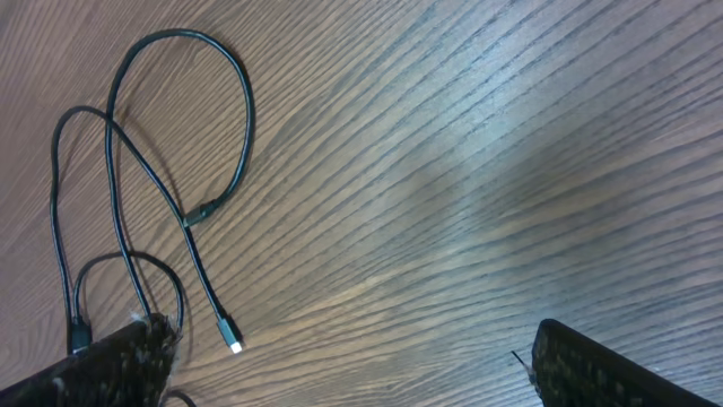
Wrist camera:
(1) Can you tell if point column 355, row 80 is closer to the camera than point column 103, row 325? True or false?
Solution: True.
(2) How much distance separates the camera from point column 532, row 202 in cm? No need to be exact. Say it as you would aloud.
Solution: Twenty centimetres.
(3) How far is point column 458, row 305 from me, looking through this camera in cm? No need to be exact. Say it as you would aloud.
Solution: Twenty-two centimetres.
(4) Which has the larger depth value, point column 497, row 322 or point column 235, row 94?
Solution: Point column 235, row 94.
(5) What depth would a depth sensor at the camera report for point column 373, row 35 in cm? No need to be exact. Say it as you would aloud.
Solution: Twenty-one centimetres.
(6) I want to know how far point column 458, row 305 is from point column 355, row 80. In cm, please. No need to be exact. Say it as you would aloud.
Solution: Fifteen centimetres.
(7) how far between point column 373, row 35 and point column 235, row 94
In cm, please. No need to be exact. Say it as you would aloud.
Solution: Eleven centimetres.
